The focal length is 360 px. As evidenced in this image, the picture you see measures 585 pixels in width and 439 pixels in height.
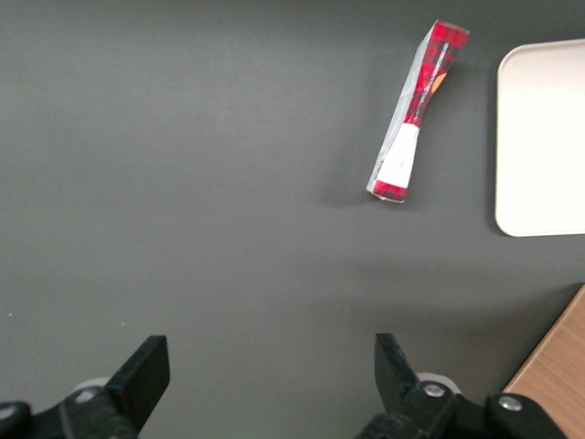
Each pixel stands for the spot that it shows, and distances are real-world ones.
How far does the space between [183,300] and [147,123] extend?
29.1 cm

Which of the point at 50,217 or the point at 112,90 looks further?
the point at 50,217

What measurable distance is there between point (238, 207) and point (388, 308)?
11.25 inches

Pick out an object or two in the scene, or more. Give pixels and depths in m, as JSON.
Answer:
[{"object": "red cookie box", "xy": [418, 113], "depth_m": 0.406}, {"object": "cream-white tray", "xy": [546, 137], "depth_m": 0.499}]

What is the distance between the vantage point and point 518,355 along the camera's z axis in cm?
55.3

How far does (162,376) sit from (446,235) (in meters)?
0.485

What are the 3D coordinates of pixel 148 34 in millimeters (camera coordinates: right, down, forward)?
(-220, -286, 529)

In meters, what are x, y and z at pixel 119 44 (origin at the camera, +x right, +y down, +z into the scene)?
(-0.267, -0.274, 0.535)

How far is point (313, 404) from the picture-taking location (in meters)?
0.599

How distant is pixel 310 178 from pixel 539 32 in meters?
0.371

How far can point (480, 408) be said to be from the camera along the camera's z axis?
0.103 m

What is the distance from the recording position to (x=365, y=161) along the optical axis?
20.84 inches

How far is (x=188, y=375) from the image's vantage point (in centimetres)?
61.3

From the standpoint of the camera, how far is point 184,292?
589mm

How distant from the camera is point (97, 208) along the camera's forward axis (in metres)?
0.579

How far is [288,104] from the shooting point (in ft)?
1.728

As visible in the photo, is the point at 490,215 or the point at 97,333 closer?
the point at 490,215

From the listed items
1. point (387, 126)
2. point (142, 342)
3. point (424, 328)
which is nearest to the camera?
point (387, 126)
